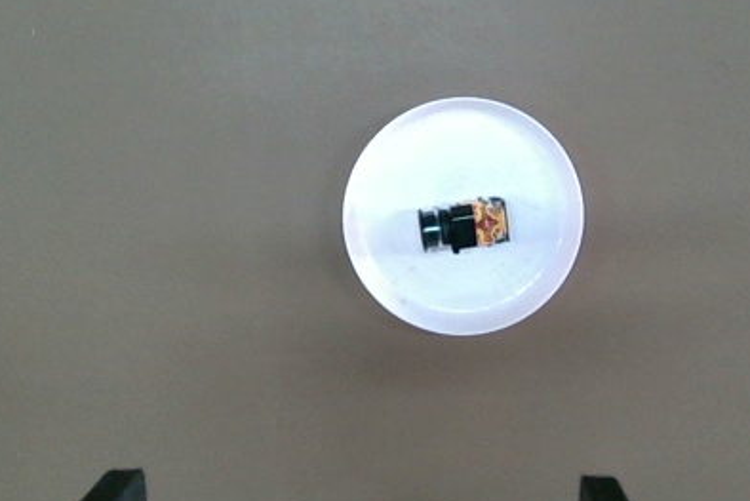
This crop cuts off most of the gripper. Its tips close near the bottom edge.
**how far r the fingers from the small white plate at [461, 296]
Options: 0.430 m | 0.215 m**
0.430 m

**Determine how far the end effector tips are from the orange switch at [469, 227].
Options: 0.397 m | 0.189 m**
0.397 m

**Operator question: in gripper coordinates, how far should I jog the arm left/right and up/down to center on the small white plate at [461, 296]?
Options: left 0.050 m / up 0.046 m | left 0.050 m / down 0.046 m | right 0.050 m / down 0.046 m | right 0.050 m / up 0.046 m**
right 0.050 m / down 0.046 m

